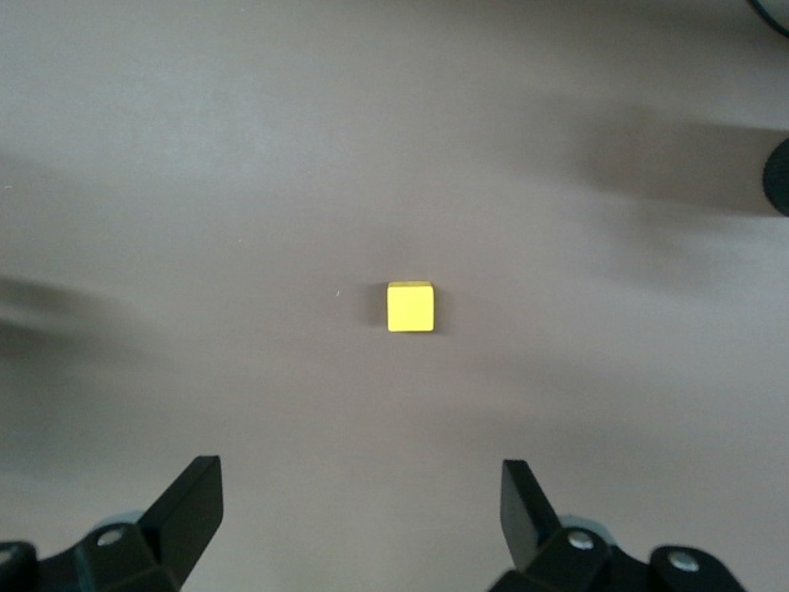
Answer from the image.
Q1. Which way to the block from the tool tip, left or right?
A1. Right.

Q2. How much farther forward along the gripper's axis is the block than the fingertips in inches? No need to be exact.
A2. 14 inches.

